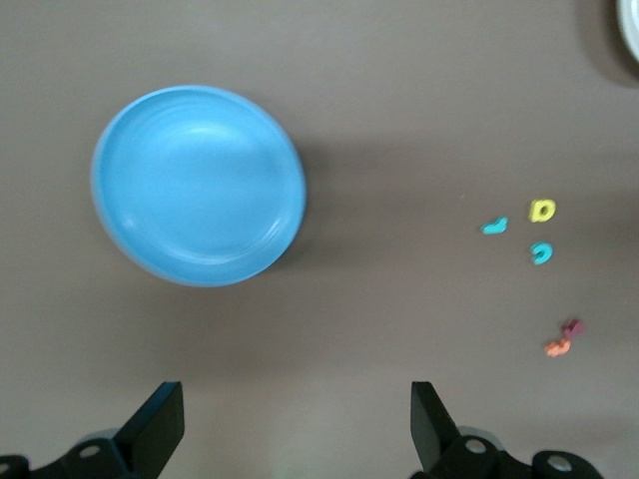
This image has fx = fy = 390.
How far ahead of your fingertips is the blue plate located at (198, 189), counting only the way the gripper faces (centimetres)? 23.2 centimetres
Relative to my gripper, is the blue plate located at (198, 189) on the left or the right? left
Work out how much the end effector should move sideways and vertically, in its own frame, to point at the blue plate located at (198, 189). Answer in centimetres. left by 11.5 centimetres and up by 9.7 centimetres
